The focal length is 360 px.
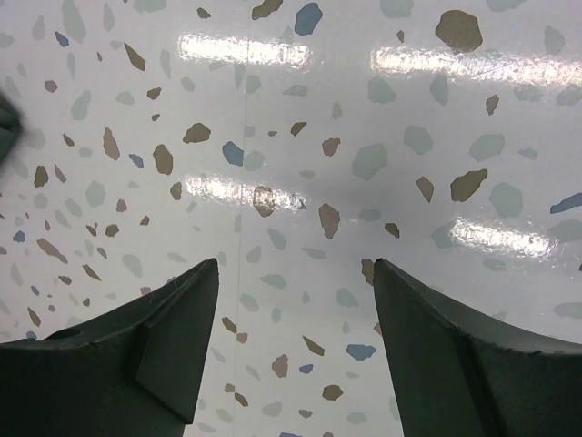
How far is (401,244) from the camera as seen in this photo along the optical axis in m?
0.197

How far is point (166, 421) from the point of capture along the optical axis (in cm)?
9.0

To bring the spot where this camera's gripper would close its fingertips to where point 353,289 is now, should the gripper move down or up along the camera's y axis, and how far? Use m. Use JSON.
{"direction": "down", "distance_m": 0.022}

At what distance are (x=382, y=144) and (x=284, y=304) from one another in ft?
0.387

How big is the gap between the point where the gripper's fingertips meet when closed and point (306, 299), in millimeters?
84

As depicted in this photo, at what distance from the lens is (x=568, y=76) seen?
152 mm

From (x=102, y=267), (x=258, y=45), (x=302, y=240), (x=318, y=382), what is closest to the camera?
(x=258, y=45)

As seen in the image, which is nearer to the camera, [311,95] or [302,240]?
[311,95]

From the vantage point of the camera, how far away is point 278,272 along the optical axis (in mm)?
227

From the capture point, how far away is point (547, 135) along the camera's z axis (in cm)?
16.1

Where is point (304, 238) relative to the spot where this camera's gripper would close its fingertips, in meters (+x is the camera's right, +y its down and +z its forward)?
(0.005, -0.009, 0.064)

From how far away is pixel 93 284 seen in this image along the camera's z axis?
0.281m

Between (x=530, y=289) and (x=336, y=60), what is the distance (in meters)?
0.154

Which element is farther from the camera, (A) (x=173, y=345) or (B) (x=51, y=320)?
(B) (x=51, y=320)

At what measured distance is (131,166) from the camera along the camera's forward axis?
0.233 metres

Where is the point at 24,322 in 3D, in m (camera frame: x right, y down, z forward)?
(-0.252, 0.090, 0.324)

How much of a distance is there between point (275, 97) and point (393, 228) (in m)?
0.095

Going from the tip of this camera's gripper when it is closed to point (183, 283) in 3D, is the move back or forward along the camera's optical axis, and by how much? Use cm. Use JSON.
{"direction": "back", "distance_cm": 3.9}

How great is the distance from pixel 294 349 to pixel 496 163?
0.167 meters

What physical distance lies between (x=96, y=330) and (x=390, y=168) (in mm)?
153

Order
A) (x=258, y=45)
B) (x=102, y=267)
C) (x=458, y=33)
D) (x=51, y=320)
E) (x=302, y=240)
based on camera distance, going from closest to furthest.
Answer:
(x=458, y=33) < (x=258, y=45) < (x=302, y=240) < (x=102, y=267) < (x=51, y=320)

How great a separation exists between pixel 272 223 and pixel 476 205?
11.3 centimetres

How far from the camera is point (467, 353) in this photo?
0.067 metres

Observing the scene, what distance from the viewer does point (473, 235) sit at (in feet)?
0.606

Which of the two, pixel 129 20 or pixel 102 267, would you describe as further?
pixel 102 267

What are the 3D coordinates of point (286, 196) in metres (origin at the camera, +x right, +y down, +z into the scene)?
(-0.007, -0.016, 0.208)

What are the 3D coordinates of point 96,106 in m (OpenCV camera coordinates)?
(-0.129, -0.075, 0.227)
